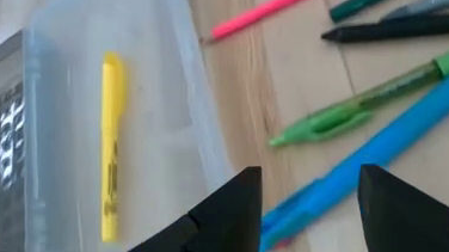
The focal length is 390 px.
Q1. If the green pen at pixel column 342, row 117 were nudged slightly to the right from the camera's view, would the green pen at pixel column 342, row 117 and the yellow highlighter at pixel column 114, row 73 end up further apart or closer together?
A1. Further apart

Q2. Would it be a mistake to describe the yellow highlighter at pixel column 114, row 73 as being to the left of the blue pen at pixel column 289, row 219 in this photo?
A2. No

